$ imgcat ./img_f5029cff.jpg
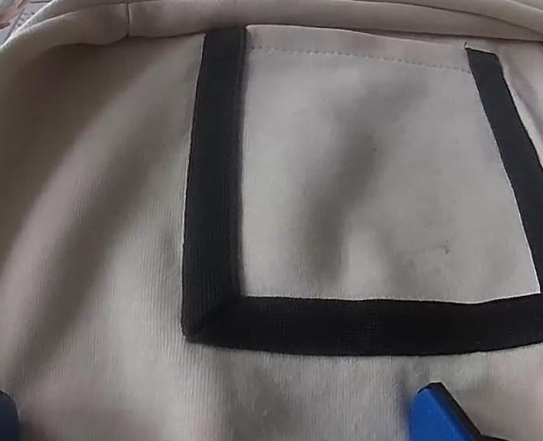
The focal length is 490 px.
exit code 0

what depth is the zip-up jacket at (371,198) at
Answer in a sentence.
From the lens, the zip-up jacket at (371,198) is about 14.4cm away.
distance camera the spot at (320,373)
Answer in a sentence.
From the viewpoint of this photo, the spot at (320,373) is 11.3cm away.
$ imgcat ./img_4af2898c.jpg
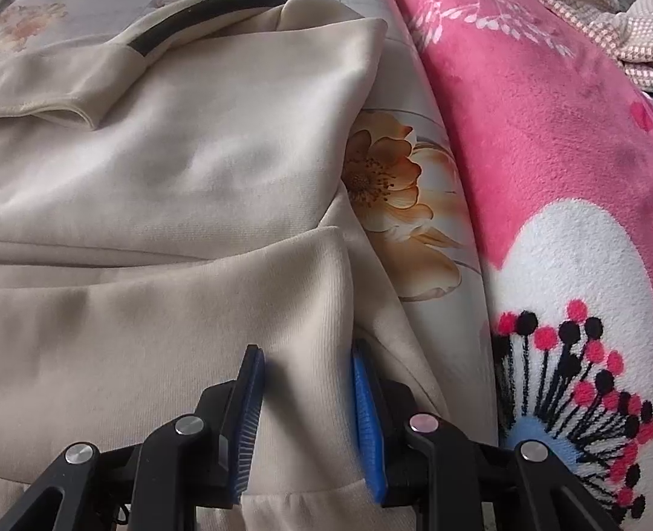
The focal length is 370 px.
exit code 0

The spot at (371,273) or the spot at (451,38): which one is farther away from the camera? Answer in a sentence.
From the camera's viewpoint, the farther of the spot at (371,273) and the spot at (451,38) is the spot at (451,38).
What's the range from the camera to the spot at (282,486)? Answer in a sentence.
The spot at (282,486) has a depth from the camera of 9.9cm.
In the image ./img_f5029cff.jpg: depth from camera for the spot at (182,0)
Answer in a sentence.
The depth at the spot at (182,0) is 17.5cm.
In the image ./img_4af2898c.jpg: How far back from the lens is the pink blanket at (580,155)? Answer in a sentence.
The estimated depth of the pink blanket at (580,155) from the camera is 17.6cm.
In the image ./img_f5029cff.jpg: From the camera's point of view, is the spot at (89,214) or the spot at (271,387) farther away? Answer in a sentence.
Of the spot at (271,387) and the spot at (89,214), the camera is farther from the spot at (89,214).
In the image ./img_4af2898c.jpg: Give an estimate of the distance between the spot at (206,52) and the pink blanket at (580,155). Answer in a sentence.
distance from the spot at (206,52) to the pink blanket at (580,155) is roughly 23.6cm
